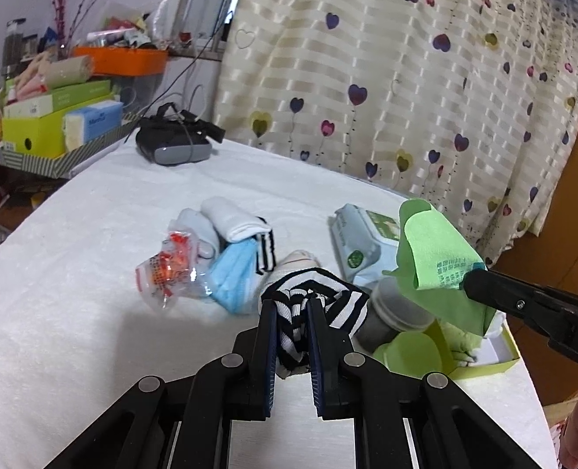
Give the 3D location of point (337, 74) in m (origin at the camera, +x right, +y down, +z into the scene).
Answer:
(0.137, -0.457, 0.668)

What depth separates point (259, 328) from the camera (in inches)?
3.82

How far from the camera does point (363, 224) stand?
0.336 m

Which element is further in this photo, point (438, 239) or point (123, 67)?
point (123, 67)

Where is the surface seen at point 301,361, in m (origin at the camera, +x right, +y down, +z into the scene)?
(0.006, 0.055, 0.108)

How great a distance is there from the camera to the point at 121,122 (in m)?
0.487

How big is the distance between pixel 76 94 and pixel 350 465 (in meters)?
0.715

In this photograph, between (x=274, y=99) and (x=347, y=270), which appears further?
(x=274, y=99)

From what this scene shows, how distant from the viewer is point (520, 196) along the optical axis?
0.770m

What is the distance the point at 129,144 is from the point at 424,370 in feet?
1.995

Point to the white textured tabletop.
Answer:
[48,312]

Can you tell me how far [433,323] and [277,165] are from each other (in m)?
0.434

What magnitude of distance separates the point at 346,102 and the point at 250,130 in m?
0.300

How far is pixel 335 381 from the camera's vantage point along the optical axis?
71 mm

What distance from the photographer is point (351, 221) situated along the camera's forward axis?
359 mm

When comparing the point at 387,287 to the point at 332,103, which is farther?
the point at 332,103

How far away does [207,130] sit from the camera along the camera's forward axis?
488 millimetres

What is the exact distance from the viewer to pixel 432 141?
74.3cm
